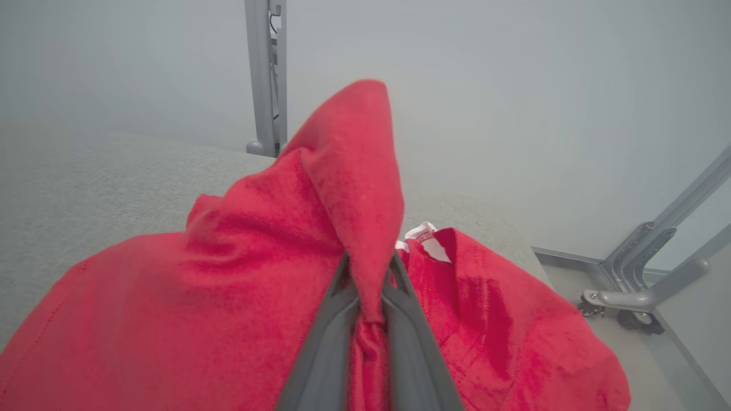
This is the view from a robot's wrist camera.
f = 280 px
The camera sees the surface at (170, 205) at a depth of 27.0 centimeters.
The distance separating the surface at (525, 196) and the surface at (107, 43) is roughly 94.8 centimeters.
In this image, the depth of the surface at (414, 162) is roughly 65.3 centimeters.
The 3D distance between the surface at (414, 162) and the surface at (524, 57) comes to 28.3 centimeters.
